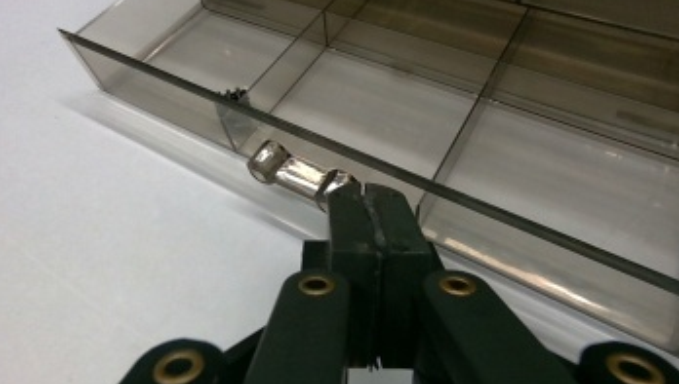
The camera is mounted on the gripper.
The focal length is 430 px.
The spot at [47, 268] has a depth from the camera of 0.133m.
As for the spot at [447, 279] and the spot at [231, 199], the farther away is the spot at [231, 199].
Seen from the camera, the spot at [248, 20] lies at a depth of 0.203m.
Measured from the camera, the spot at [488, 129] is 0.157m away.
